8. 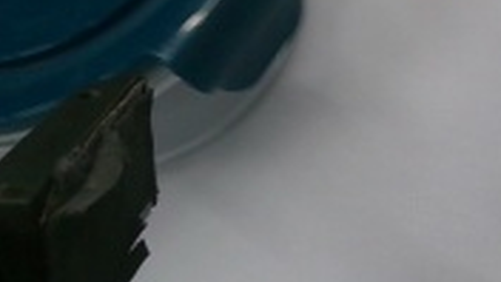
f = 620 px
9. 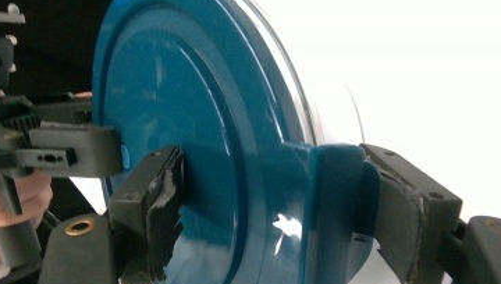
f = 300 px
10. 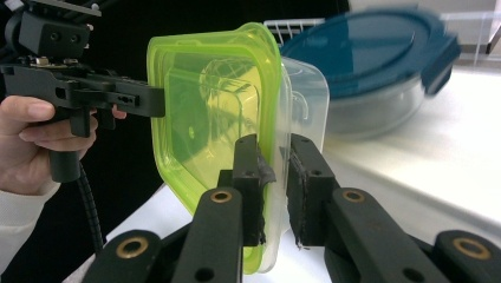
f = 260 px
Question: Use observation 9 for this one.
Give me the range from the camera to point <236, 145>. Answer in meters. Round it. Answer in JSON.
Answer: {"answer_m": 0.08}

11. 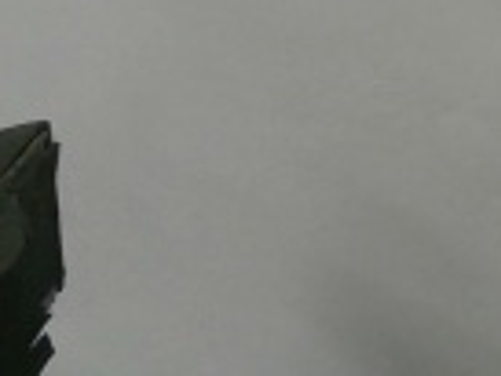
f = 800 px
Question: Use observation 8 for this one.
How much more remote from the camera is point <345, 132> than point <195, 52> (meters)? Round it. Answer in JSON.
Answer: {"answer_m": 0.04}

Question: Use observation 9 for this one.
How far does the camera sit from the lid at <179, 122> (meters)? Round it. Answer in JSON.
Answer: {"answer_m": 0.10}

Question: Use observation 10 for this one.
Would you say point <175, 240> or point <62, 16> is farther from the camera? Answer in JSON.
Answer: {"answer": "point <62, 16>"}

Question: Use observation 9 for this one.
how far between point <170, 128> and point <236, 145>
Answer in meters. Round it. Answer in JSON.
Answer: {"answer_m": 0.03}

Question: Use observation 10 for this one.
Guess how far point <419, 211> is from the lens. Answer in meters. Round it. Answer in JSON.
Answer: {"answer_m": 0.20}

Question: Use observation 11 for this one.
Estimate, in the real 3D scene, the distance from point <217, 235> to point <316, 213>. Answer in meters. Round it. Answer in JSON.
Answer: {"answer_m": 0.02}

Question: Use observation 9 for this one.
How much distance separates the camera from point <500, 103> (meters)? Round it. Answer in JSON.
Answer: {"answer_m": 0.12}

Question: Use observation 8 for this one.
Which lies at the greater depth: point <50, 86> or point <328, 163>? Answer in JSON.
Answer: {"answer": "point <328, 163>"}

